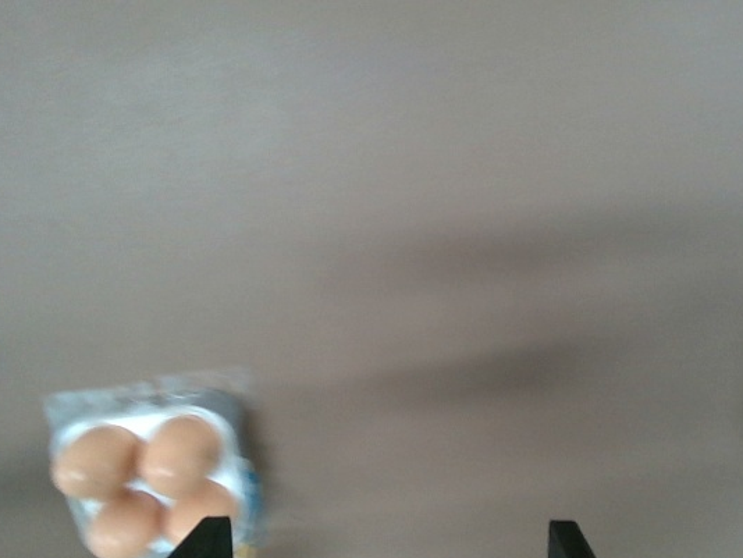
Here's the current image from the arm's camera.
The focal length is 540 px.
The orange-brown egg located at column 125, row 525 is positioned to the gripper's left.
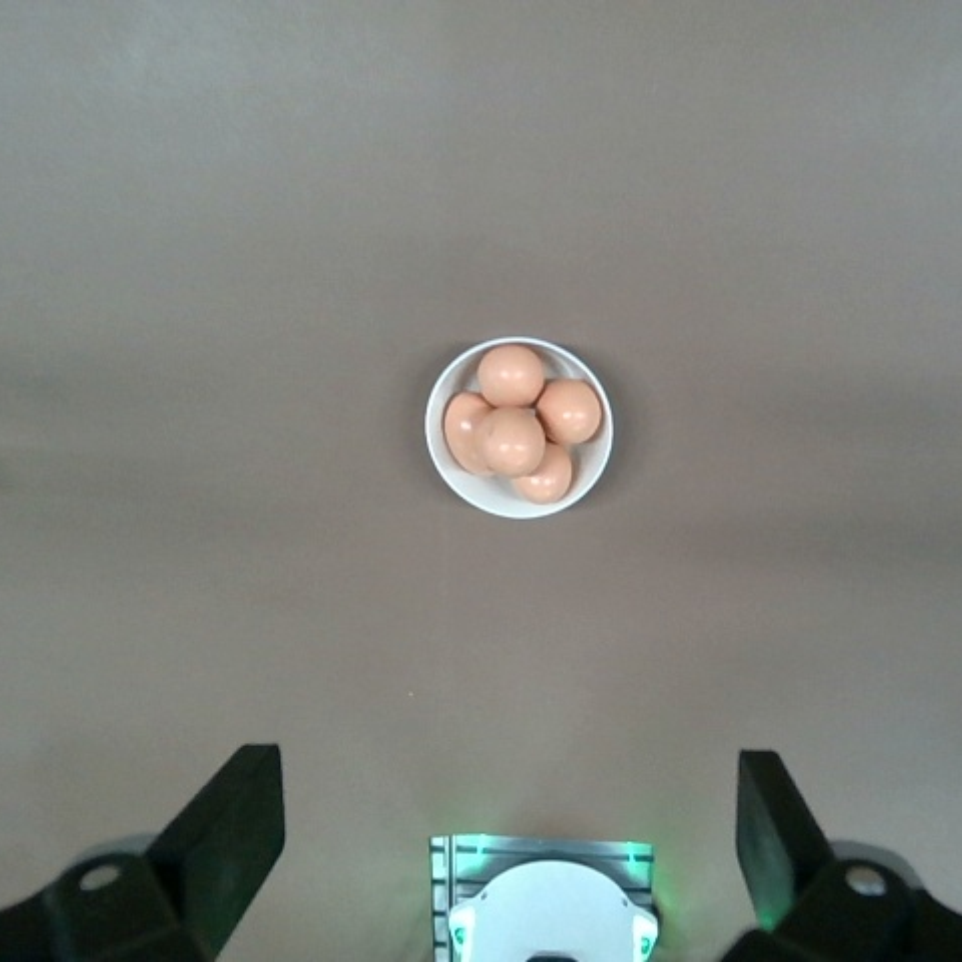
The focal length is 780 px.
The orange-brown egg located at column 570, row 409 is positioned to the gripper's right.
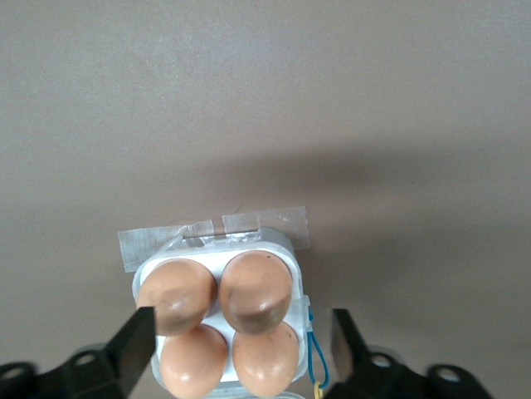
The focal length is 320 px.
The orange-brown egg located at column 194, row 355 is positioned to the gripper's left.
